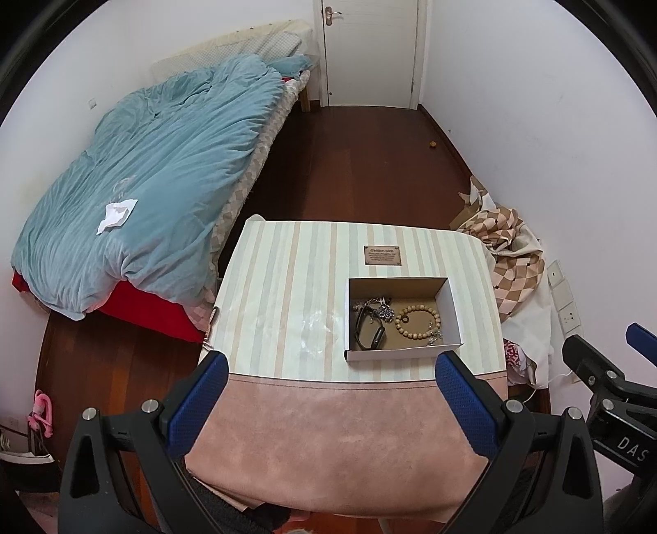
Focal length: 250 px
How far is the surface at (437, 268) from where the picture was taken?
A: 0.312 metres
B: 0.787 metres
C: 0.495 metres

C

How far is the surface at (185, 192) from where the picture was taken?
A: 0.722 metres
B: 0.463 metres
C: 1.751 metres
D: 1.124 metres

B

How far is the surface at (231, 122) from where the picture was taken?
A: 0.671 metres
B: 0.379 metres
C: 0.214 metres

A

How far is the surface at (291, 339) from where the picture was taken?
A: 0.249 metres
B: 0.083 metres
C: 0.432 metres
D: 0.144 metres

C

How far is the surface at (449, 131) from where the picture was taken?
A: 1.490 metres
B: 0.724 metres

A

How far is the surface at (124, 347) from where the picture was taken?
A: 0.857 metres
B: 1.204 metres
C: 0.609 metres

A

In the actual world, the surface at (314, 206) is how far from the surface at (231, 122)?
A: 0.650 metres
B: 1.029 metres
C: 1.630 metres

A

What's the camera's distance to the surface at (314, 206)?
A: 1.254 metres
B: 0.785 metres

A

